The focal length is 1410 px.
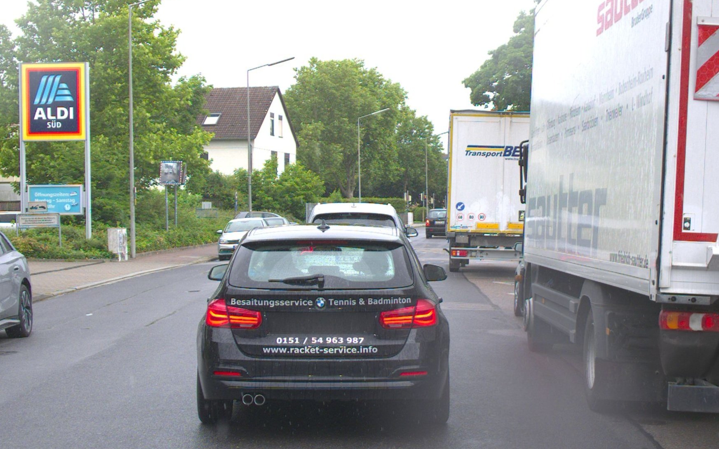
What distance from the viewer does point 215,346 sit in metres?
9.09

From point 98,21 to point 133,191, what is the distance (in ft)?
24.2

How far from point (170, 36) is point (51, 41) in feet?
15.7

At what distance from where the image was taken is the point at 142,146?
58061mm

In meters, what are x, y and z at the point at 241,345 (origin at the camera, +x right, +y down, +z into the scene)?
(-0.76, 0.77, 9.10)

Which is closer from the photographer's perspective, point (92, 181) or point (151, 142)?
point (92, 181)

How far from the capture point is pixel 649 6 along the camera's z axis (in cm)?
914

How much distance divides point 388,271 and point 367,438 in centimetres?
114

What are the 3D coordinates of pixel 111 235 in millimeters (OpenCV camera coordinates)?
(-8318, 376, 47315)

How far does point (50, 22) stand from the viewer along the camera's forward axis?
56894 millimetres

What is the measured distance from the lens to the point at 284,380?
909 centimetres

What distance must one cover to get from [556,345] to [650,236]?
647cm

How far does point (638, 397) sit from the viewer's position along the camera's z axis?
10349 mm

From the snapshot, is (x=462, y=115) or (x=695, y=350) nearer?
(x=695, y=350)

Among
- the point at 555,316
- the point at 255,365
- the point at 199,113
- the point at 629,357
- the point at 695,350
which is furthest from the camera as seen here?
the point at 199,113

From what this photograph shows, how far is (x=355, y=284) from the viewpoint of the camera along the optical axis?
30.1 ft

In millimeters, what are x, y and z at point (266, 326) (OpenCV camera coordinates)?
(-604, 657, 9130)

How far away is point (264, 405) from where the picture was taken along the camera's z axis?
9.10m

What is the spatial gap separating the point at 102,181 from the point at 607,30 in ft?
116

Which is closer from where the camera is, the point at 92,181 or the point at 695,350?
the point at 695,350

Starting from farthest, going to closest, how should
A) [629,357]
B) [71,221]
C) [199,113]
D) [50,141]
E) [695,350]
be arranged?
[199,113] → [50,141] → [71,221] → [629,357] → [695,350]

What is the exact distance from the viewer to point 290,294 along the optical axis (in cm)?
914

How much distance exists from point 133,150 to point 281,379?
44.9 meters
